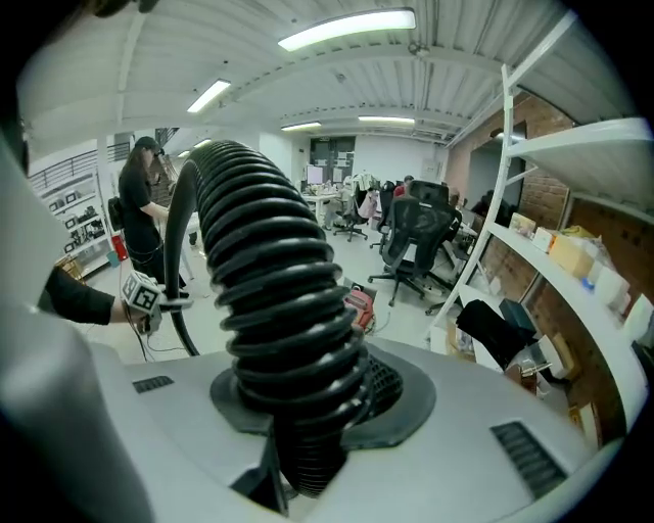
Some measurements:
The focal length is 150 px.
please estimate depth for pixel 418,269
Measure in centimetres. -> Roughly 126.9 centimetres from the viewpoint.
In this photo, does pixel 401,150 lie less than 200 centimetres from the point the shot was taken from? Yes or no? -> No.
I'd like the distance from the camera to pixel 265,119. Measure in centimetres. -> About 325.0 centimetres.
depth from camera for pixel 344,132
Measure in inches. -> 160.7 inches from the camera.
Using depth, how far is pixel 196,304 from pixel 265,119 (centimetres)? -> Around 473.8 centimetres, point to point.
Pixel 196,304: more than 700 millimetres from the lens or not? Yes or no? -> Yes.
